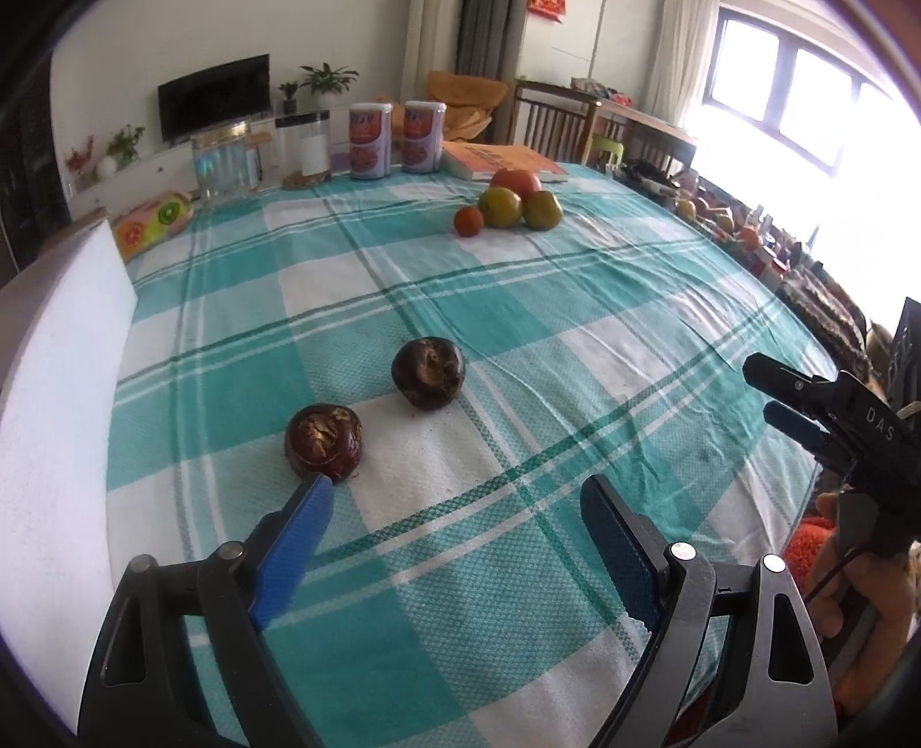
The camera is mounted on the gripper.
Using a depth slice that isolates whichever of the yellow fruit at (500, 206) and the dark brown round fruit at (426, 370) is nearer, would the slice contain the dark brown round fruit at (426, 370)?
yes
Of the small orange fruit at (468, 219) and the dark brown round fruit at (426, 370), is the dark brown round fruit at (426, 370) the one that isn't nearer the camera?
no
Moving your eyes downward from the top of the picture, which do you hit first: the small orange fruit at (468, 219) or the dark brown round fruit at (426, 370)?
the small orange fruit
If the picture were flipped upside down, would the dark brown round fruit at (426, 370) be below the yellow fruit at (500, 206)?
no
